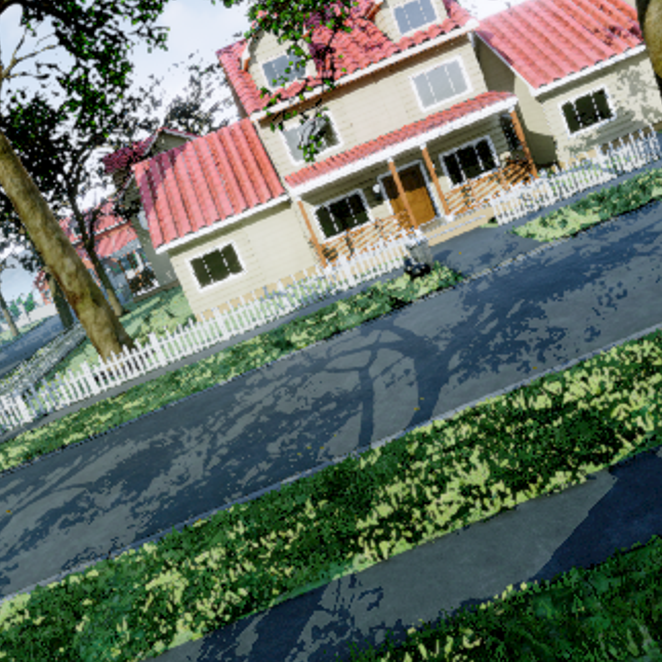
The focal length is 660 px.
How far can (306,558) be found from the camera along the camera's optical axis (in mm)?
7824

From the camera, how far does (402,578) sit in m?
6.85

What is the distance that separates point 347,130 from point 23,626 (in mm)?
18645

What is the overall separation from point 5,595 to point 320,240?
16156mm

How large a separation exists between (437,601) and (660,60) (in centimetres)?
631

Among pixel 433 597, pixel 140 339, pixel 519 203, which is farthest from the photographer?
pixel 140 339

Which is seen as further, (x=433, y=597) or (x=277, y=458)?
(x=277, y=458)

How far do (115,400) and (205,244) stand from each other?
7711 mm

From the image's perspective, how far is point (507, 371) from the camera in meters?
10.8

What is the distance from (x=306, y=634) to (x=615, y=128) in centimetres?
2405

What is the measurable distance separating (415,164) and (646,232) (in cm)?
1029

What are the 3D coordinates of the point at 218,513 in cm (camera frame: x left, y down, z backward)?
(169, 262, -978)

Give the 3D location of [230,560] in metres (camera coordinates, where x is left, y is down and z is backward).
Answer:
(1.28, 2.79, -8.34)

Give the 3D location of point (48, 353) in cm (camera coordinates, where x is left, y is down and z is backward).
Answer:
(1288, 95, -2892)

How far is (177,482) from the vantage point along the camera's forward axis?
11.6m

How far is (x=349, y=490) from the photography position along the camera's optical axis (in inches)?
349

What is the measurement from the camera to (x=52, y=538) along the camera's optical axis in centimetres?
1139

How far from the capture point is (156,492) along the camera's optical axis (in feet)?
37.8

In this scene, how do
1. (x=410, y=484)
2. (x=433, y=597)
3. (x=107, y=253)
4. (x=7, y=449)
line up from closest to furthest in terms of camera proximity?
(x=433, y=597), (x=410, y=484), (x=7, y=449), (x=107, y=253)

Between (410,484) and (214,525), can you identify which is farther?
(214,525)

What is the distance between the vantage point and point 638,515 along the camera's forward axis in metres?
6.49

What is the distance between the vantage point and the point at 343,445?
1055 cm
